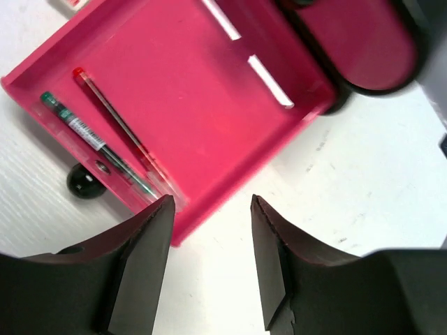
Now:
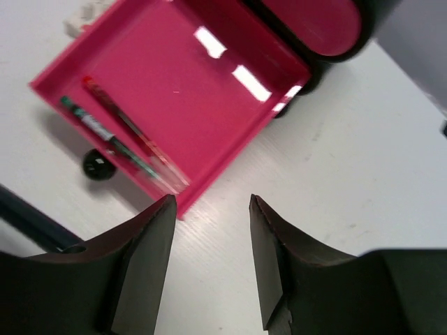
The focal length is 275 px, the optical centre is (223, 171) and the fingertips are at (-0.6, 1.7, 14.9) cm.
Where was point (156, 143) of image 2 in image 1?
[156, 155]
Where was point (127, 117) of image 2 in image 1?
[124, 122]
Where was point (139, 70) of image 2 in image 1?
[141, 65]
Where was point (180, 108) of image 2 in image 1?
[185, 117]
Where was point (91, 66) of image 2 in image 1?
[83, 55]
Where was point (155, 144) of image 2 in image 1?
[154, 157]
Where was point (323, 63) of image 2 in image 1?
[354, 91]
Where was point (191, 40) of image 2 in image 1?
[202, 35]
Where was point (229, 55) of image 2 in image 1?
[246, 59]
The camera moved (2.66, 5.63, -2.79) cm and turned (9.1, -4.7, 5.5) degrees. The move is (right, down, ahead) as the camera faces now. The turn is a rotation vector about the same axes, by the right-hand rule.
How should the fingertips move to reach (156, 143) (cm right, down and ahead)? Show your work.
Match in image 1: (156, 155)
Lens distortion: small
Without the rotation = (156, 155) rotated by (-9.1, 4.7, -5.5) degrees = (180, 204)
Disparity in y = 204 - 143 = 61 px
Pixels from centre = 204 - 171 = 33 px
Depth = (focal length * move down - pixels from centre * move ahead) / disparity = (275 * 5.63 - 33 * (-2.79)) / 61 = (1548.25 - (-92.07)) / 61 = 1640.32 / 61 = 26.9 cm
Right of the camera = (x - centre x) * depth / focal length = (156 - 223) * 26.9 / 275 = -6.6 cm
Down from the camera = (y - centre y) * depth / focal length = (143 - 171) * 26.9 / 275 = -2.7 cm
Offset = (right, down, depth) - fingertips = (-6.6, -2.7, 26.9) - (-0.6, 1.7, 14.9) = (-6.0, -4.4, 12.0) cm
Between the fingers? no
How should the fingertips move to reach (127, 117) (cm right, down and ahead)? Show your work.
Match in image 1: (124, 122)
Lens distortion: small
Without the rotation = (124, 122) rotated by (-9.1, 4.7, -5.5) degrees = (148, 175)
Disparity in y = 175 - 117 = 58 px
Pixels from centre = 175 - 171 = 4 px
Depth = (focal length * move down - pixels from centre * move ahead) / disparity = (275 * 5.63 - 4 * (-2.79)) / 58 = (1548.25 - (-11.16)) / 58 = 1559.41 / 58 = 26.9 cm
Right of the camera = (x - centre x) * depth / focal length = (127 - 223) * 26.9 / 275 = -9.4 cm
Down from the camera = (y - centre y) * depth / focal length = (117 - 171) * 26.9 / 275 = -5.3 cm
Offset = (right, down, depth) - fingertips = (-9.4, -5.3, 26.9) - (-0.6, 1.7, 14.9) = (-8.8, -7.0, 12.0) cm
Between the fingers? no
